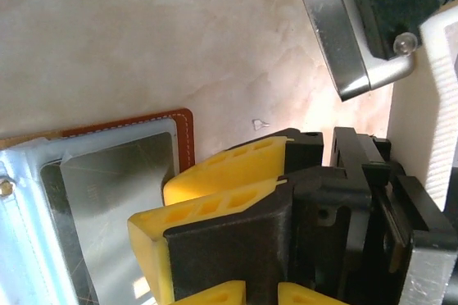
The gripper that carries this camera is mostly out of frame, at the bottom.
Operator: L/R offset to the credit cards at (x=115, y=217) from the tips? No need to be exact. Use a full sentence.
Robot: The left-right offset of the credit cards at (x=115, y=217) with respect to the end effector is 6 centimetres to the left.
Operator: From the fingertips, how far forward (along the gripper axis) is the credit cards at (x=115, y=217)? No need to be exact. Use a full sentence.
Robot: The credit cards at (x=115, y=217) lies ahead of the gripper tips, along the gripper axis, by 4 centimetres.
